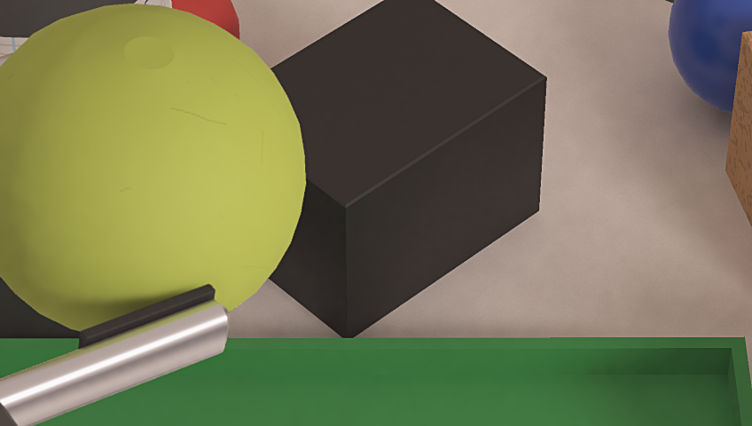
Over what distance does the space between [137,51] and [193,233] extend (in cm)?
3.7

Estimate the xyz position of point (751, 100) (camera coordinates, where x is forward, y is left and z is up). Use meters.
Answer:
(0.987, -0.139, 0.042)

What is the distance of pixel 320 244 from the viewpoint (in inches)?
37.39

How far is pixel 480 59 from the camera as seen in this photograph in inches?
38.43

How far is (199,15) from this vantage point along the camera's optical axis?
3.340 feet

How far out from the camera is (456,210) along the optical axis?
3.201ft

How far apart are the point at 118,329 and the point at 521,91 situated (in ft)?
1.597

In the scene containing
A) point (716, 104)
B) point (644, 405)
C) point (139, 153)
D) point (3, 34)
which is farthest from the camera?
point (716, 104)

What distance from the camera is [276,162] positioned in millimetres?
507

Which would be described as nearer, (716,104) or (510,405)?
(510,405)

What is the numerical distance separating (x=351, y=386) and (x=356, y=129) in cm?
9.2

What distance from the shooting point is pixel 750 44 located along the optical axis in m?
0.979

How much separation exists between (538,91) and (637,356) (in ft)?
0.339

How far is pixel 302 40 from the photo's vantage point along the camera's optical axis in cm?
109.0

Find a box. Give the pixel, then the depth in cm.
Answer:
(405,157), 94.0 cm

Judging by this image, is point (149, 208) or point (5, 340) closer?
point (149, 208)

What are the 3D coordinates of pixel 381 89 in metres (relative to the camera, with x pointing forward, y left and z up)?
(0.965, -0.002, 0.045)

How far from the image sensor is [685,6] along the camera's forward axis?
1.028 metres
